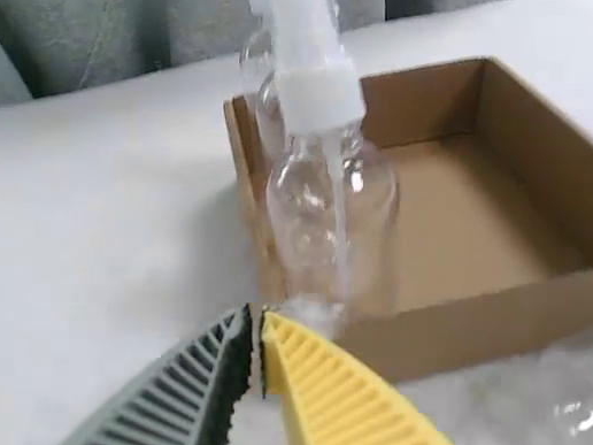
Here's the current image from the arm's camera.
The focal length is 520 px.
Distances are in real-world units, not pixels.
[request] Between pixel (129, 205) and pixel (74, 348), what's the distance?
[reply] Approx. 10.4 centimetres
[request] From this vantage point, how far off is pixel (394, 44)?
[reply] Approx. 44.9 centimetres
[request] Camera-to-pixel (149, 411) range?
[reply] Approx. 9.0 centimetres
